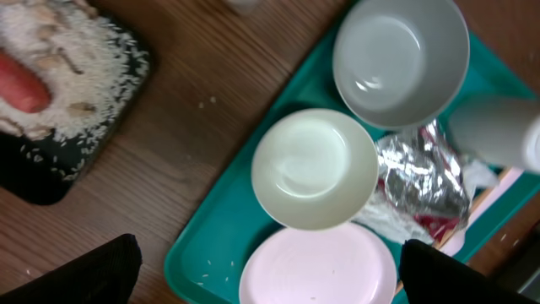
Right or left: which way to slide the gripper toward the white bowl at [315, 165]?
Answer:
Right
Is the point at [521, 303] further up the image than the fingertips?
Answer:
No
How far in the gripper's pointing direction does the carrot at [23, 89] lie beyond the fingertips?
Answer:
6.5 inches
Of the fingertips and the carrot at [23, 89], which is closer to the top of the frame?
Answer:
The carrot at [23, 89]
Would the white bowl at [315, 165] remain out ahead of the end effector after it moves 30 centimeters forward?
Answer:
No
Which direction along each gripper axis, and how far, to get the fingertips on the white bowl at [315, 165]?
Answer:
1.9 inches right, then 2.8 inches down, then 7.5 inches forward
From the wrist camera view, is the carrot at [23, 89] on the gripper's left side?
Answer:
Yes
